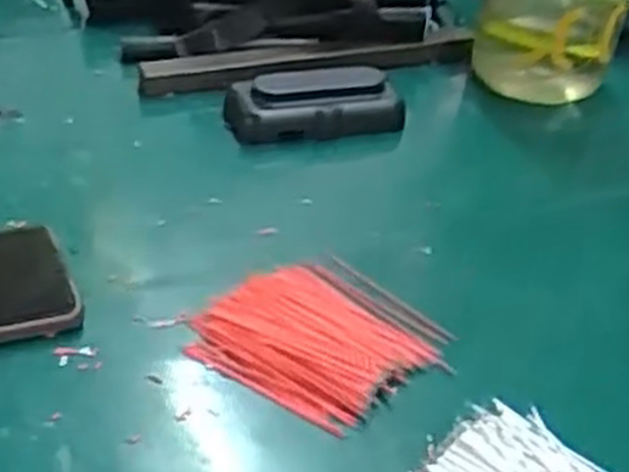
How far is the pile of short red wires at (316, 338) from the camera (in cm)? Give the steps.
Opposite edges: (186, 353), (448, 338)
Real size ≈ 12.0 cm
Apparent size = √((448 - 186)² + (353 - 338)²) = 262 px
Focal length ≈ 960 px
Depth = focal length × real size / apparent size = 960 × 12.0 / 262 = 44.0 cm
